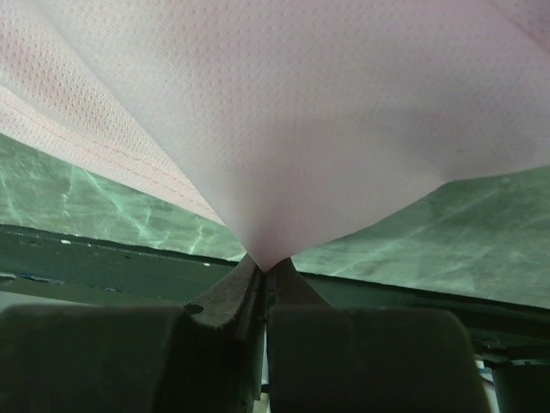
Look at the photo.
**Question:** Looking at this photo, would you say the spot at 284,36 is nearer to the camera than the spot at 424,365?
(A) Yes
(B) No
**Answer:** (B)

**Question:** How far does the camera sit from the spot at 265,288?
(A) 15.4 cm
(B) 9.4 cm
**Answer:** (B)

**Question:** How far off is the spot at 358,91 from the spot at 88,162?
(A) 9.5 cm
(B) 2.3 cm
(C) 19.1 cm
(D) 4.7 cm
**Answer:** (A)

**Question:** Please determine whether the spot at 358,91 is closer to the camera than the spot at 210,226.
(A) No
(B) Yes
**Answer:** (B)

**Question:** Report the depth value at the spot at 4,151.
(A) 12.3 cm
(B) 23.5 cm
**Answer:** (A)

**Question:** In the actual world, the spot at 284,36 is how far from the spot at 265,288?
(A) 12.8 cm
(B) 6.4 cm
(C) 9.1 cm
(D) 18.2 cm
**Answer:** (B)

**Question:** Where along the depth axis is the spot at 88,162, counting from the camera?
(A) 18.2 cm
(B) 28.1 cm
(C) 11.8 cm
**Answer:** (C)

